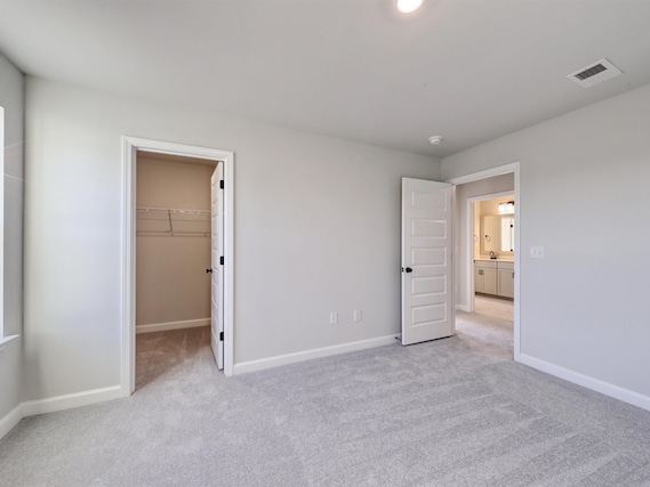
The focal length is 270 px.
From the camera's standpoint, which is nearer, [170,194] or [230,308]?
[230,308]

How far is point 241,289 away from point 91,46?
6.68 feet

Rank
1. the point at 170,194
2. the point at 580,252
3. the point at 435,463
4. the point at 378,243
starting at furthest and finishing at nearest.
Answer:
the point at 170,194
the point at 378,243
the point at 580,252
the point at 435,463

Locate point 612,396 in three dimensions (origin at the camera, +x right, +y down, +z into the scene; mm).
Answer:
(2363, 1255, 2213)

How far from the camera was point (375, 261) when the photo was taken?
3375mm

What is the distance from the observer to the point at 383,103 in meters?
2.37

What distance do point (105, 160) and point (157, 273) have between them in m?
2.25

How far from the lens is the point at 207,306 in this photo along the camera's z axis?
14.2ft

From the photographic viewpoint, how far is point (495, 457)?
158 centimetres

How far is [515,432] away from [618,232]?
5.96 ft

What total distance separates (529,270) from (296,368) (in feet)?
8.51

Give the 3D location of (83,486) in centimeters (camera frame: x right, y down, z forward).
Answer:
(-123, 125, 143)

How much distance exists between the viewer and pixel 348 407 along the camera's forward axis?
2.09m

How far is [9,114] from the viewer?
186cm

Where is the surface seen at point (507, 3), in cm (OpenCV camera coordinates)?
(93, -122, 138)

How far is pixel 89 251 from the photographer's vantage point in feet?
7.13

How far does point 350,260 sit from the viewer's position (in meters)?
3.22

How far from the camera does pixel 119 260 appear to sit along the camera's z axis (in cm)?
225

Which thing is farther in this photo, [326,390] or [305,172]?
[305,172]

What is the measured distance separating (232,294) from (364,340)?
5.41 ft

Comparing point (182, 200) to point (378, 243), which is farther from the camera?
point (182, 200)

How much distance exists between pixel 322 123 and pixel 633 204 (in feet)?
8.86

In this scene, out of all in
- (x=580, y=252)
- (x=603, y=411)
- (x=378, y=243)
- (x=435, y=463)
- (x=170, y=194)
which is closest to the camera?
(x=435, y=463)
